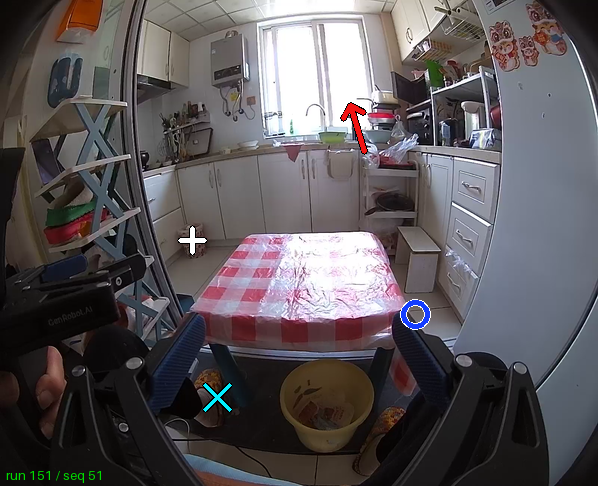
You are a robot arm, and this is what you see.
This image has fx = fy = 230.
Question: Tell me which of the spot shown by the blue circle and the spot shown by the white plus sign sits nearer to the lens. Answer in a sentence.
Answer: The nearer one is the spot shown by the blue circle.

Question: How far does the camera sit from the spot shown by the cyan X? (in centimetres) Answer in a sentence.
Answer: It's roughly 62.8 cm from the lens.

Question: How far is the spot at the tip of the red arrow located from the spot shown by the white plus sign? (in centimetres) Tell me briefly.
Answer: roughly 187.1 cm

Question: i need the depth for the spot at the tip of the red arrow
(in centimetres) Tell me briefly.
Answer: Looks like 182.6 cm.

